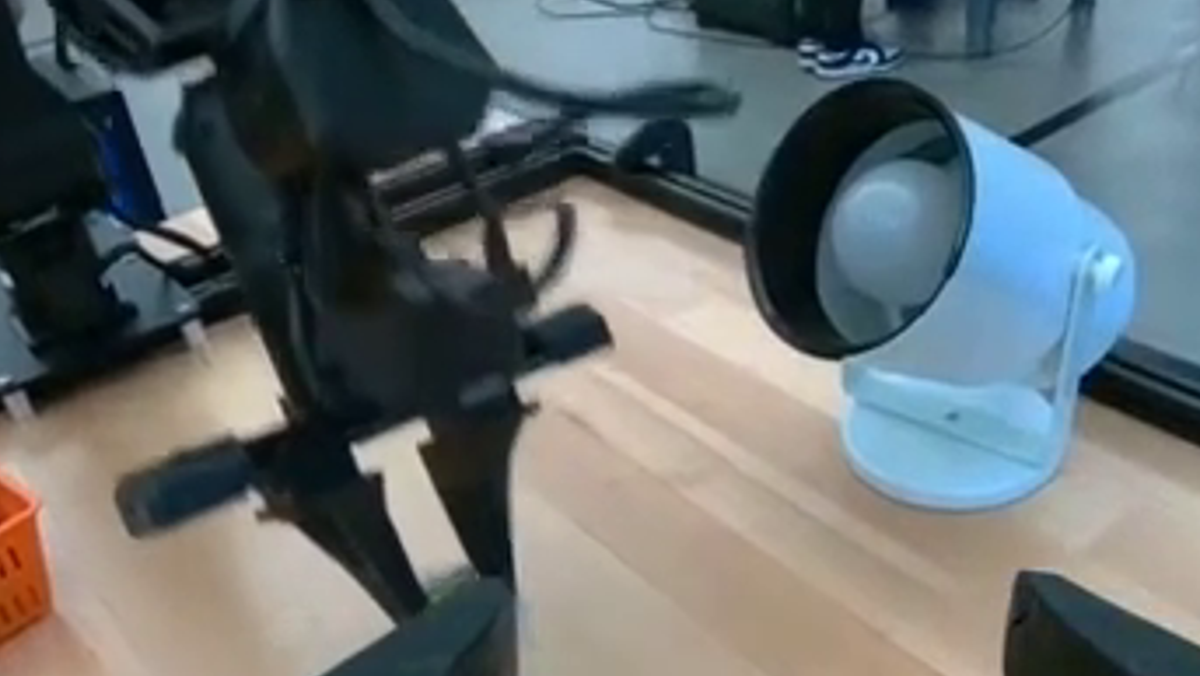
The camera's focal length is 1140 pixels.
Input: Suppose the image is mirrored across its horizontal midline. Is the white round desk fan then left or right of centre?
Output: right
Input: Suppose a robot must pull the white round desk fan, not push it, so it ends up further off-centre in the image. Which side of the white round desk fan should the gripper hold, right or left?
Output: right
